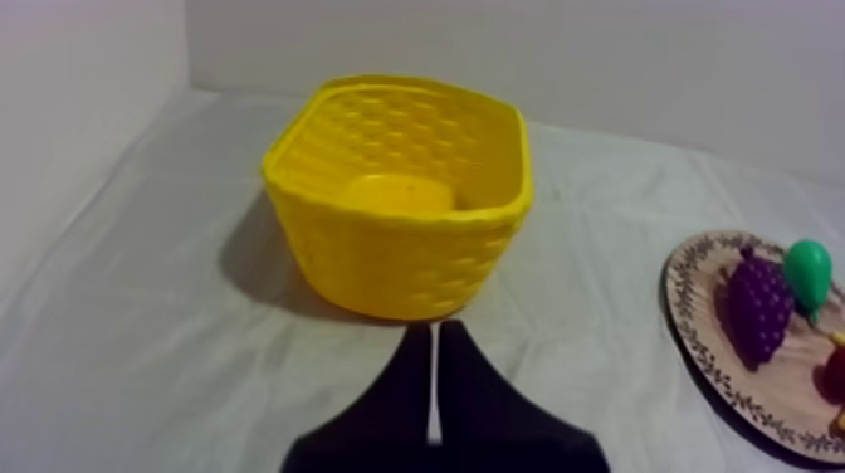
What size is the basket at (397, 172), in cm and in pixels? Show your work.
True size ≈ 18.2 cm
Opposite edges: (265, 161), (516, 229)
Apparent size = √((516 − 265)² + (229 − 161)²) = 260 px
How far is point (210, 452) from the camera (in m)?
0.27
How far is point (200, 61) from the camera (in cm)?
64.1
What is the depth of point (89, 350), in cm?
30.6
